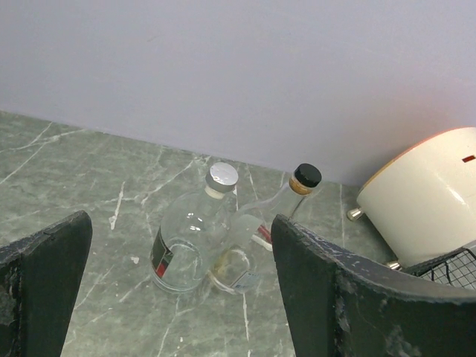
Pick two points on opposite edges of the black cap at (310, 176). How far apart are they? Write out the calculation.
Physical size ≈ 2.8 cm
Endpoints: (297, 168), (319, 182)
Apparent size = √((319 - 297)² + (182 - 168)²) = 26 px
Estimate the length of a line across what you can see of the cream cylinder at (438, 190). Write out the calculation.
Physical size ≈ 17.2 cm
Endpoints: (417, 144), (463, 246)
Apparent size = √((463 - 417)² + (246 - 144)²) = 112 px
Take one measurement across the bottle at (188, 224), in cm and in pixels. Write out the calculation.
Physical size ≈ 8.2 cm
Endpoints: (164, 216), (225, 237)
Apparent size = √((225 - 164)² + (237 - 216)²) = 65 px
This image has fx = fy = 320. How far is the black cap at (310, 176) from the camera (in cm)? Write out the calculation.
Depth = focal length · physical size / apparent size = 320 · 2.8 / 26 = 34.5 cm
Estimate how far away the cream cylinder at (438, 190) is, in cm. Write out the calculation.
Depth = focal length · physical size / apparent size = 320 · 17.2 / 112 = 49.1 cm
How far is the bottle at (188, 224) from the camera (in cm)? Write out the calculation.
Depth = focal length · physical size / apparent size = 320 · 8.2 / 65 = 40.4 cm
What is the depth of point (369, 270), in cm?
8.2
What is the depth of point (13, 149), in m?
0.57
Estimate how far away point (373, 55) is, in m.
0.54
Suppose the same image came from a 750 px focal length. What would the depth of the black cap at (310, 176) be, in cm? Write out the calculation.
Depth = focal length · physical size / apparent size = 750 · 2.8 / 26 = 80.8 cm
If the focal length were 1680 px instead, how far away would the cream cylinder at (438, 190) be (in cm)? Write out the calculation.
Depth = focal length · physical size / apparent size = 1680 · 17.2 / 112 = 258.0 cm
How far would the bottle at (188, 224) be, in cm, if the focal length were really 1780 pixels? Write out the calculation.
Depth = focal length · physical size / apparent size = 1780 · 8.2 / 65 = 224.6 cm
